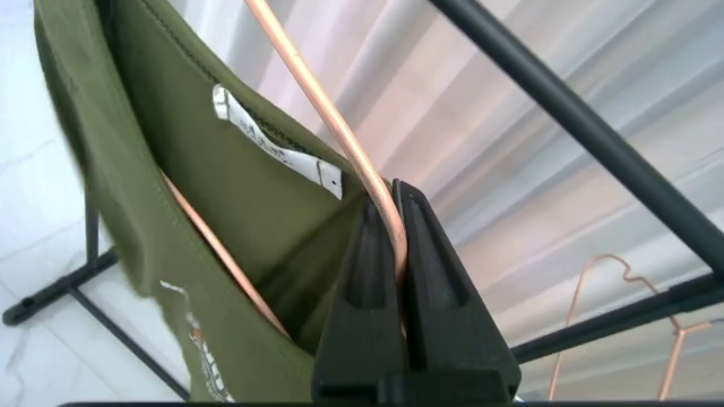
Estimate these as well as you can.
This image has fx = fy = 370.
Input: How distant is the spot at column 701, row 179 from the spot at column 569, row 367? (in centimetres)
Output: Approximately 75.5 centimetres.
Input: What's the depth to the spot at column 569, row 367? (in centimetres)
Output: Approximately 125.8 centimetres.
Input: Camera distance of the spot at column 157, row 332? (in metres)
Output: Approximately 1.028 metres.
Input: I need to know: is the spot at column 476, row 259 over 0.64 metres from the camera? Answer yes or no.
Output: Yes.
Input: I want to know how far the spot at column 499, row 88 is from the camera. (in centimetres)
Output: Approximately 98.2 centimetres.
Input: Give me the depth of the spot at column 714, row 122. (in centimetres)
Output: Approximately 78.7 centimetres.
